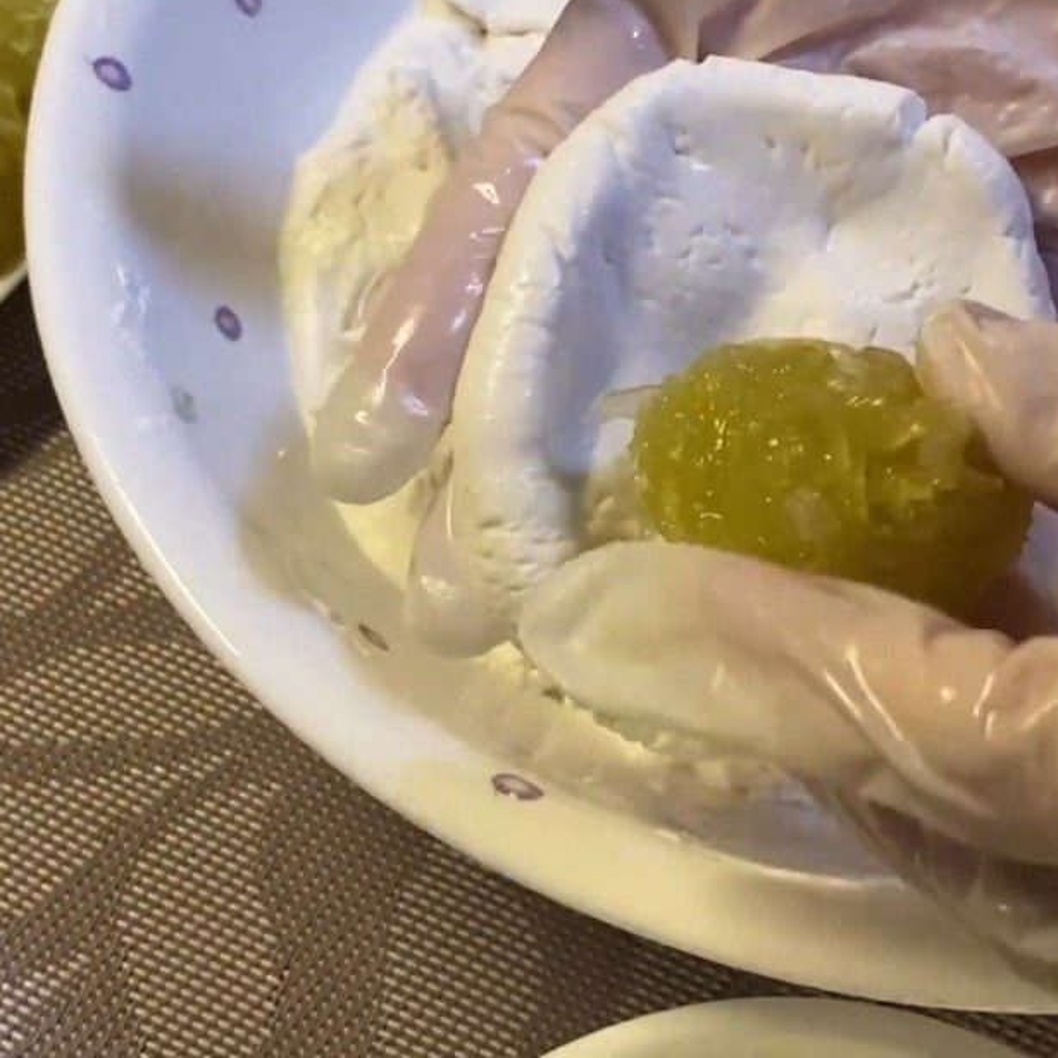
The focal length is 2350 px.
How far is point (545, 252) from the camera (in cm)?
29.9
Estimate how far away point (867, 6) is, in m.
0.344
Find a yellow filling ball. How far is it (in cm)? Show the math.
Location: (829, 471)
Endpoints: (640, 412), (1026, 533)
Apparent size = √((1026 - 640)² + (533 - 412)²) = 405 px
Physical size ≈ 4.6 cm
Distance from the camera = focal length · physical size / apparent size = 2350 · 4.6 / 405 = 26.7 cm
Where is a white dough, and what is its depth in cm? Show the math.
Location: (695, 281)
Endpoints: (426, 617), (958, 121)
Apparent size = √((958 - 426)² + (617 - 121)²) = 727 px
Physical size ≈ 9.7 cm
Distance from the camera = focal length · physical size / apparent size = 2350 · 9.7 / 727 = 31.4 cm
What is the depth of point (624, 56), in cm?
33.4
